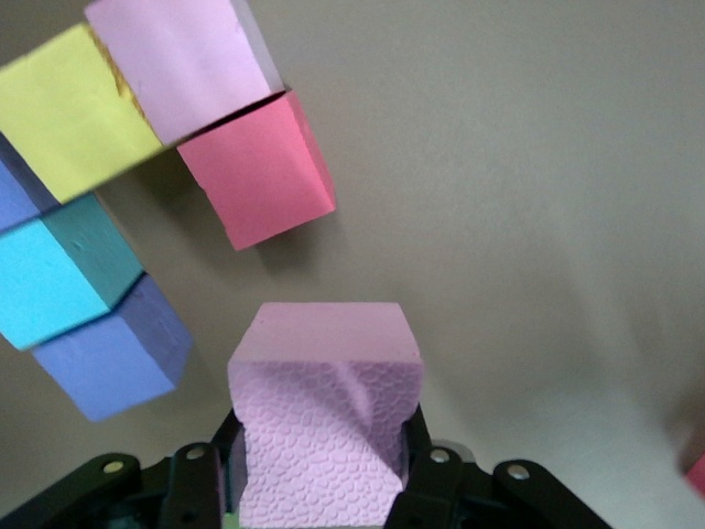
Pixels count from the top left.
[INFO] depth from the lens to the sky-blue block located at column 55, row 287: 22.6 centimetres
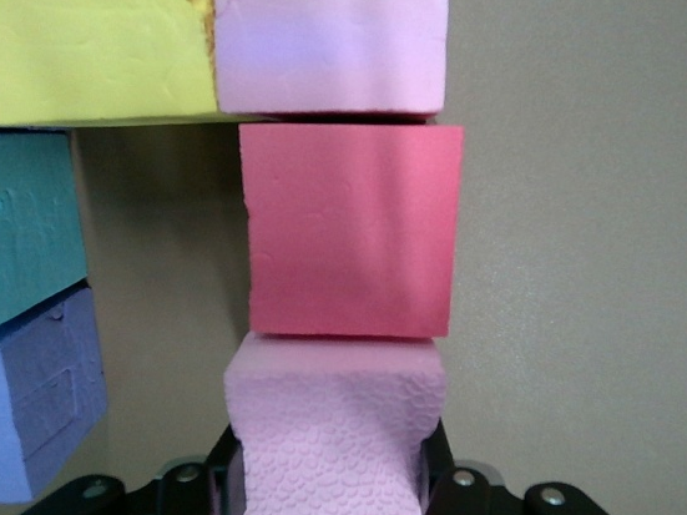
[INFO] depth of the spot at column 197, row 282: 20.3 centimetres
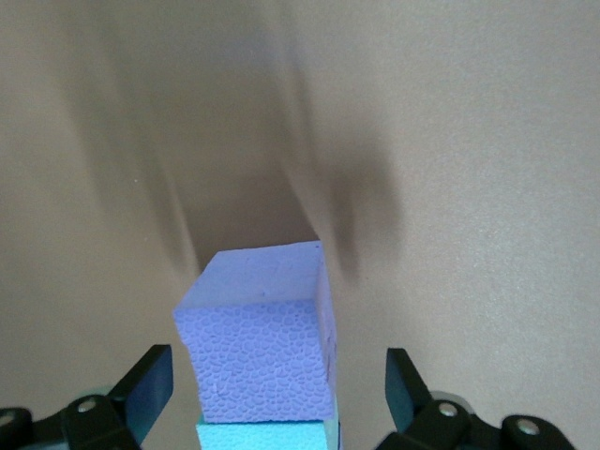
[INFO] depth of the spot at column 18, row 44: 18.5 centimetres
